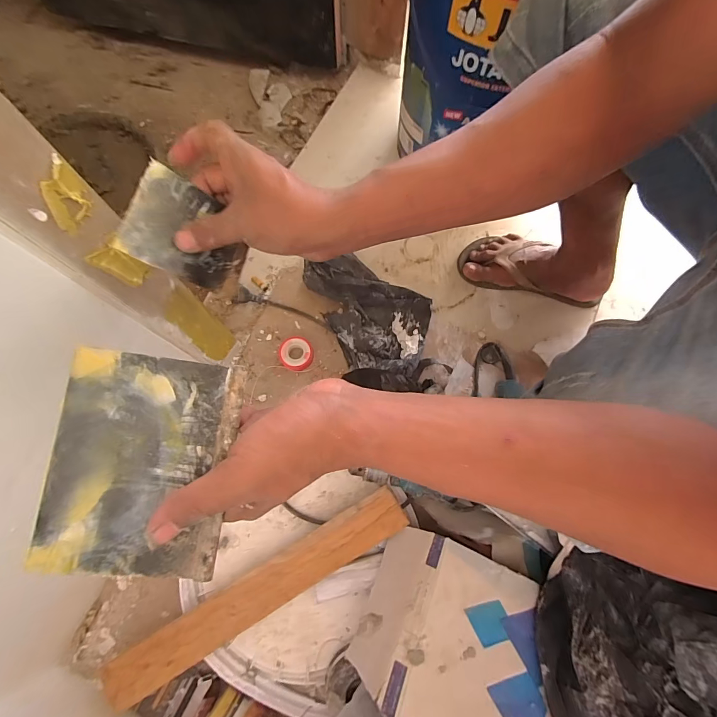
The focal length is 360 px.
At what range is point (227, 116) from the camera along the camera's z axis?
31.05 inches

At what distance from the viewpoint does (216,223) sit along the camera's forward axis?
0.891 feet

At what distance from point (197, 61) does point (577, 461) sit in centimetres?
110.2

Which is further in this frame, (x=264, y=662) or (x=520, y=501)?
(x=264, y=662)

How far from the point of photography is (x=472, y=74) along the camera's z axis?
1.548ft

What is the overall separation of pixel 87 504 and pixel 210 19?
3.225ft

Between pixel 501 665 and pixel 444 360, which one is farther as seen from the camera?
pixel 444 360

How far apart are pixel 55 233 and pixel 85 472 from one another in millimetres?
176

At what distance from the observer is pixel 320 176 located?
0.703 metres

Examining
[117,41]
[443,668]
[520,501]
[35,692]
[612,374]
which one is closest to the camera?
[520,501]

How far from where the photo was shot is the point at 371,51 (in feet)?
2.477

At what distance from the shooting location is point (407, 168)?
0.263 meters

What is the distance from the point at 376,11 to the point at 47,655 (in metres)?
1.182

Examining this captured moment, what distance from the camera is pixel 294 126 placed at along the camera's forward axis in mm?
781

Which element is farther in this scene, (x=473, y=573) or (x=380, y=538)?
(x=380, y=538)

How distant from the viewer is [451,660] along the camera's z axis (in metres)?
0.384

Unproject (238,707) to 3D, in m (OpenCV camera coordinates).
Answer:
(-0.146, 0.425, 0.432)

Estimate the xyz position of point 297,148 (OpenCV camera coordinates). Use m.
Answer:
(-0.133, -0.454, 0.769)

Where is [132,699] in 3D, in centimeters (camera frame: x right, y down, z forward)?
(-27.5, 41.4, 43.2)

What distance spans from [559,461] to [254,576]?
42.9 centimetres

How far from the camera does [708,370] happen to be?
26.6 centimetres

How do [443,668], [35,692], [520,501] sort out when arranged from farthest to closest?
[35,692] > [443,668] > [520,501]

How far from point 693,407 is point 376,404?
230 mm
